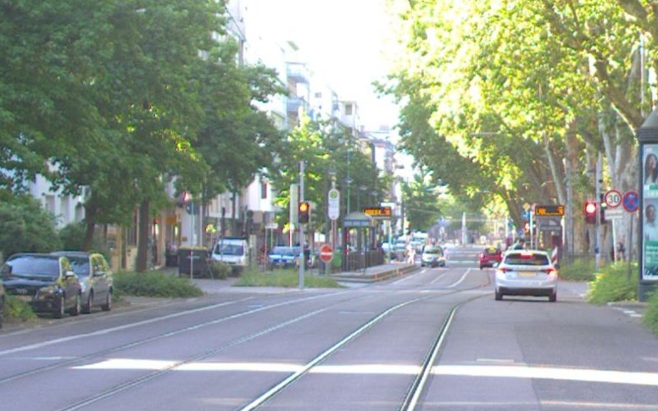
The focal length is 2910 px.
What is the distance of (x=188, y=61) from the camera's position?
7648cm

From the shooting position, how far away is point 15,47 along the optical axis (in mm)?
65048

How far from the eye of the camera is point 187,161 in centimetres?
7963

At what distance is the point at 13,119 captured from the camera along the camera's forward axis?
198 feet
